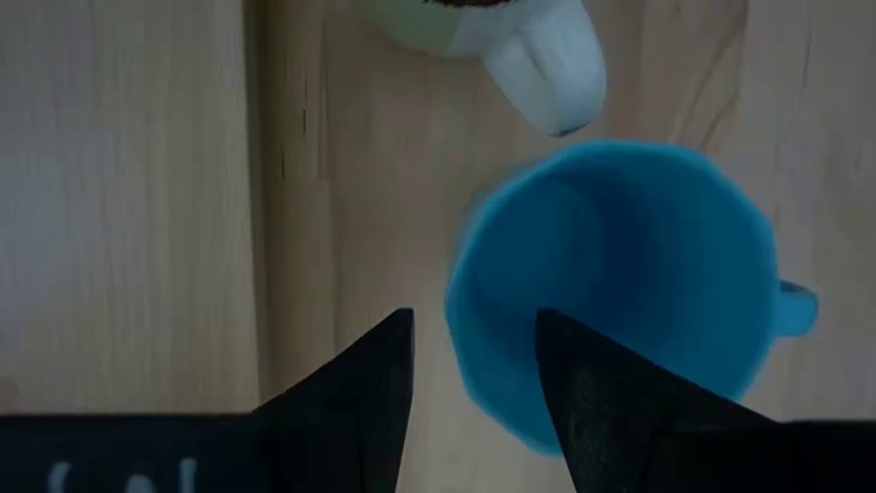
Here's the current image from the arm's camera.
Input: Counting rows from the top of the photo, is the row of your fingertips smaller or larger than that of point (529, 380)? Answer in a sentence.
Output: The row number is smaller for the fingertips.
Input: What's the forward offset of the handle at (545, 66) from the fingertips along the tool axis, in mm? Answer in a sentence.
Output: The approach depth from the fingertips to the handle at (545, 66) is about 27mm.
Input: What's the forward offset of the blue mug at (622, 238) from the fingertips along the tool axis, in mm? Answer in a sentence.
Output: The approach depth from the fingertips to the blue mug at (622, 238) is about 63mm.
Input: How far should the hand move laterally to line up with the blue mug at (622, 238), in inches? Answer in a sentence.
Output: To be in line with the blue mug at (622, 238), the fingertips should slide 2.3in to the right.
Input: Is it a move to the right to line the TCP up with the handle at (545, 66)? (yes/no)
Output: yes
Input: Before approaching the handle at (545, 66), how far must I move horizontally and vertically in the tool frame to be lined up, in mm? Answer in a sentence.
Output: Aligning the claw with the handle at (545, 66) in the gripper's frame takes 17mm to the right and 61mm up.
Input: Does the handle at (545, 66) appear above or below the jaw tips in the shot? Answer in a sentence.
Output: In the shot, the handle at (545, 66) is above the jaw tips.
